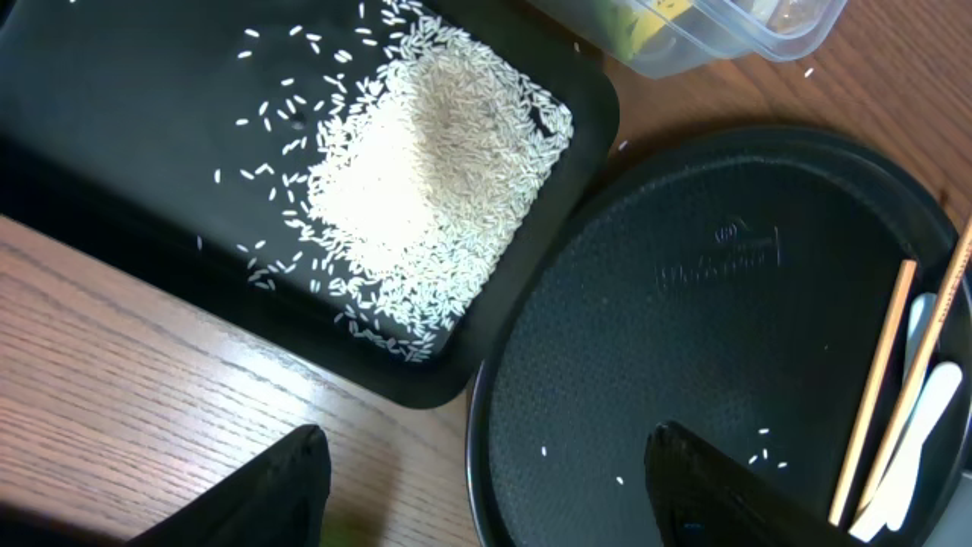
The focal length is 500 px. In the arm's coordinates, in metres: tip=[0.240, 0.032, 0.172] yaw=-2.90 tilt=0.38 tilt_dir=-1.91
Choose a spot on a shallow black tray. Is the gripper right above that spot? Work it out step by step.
Shallow black tray: pixel (126, 91)
Going straight down, the gripper lands at: (417, 289)
Gap right in the picture ≈ -0.134 m
Gap up in the picture ≈ 0.098 m
Picture right, in the arm's axes = (cos(yaw), sin(yaw)) = (cos(-2.90), sin(-2.90)) = (-0.971, -0.239)
Picture up, in the arm's axes = (-sin(yaw), cos(yaw)) = (0.239, -0.971)
Move = gap right × picture right + gap up × picture up = -0.134 × (-0.971, -0.239) + 0.098 × (0.239, -0.971) = (0.154, -0.063) m
Goal = tip + move = (0.240, 0.032) + (0.154, -0.063) = (0.394, -0.031) m
Length of the move = √(0.154² + (-0.063)²) = 0.166 m
Lined up (within 0.02 m)? 0.166 ≥ 0.02, so no
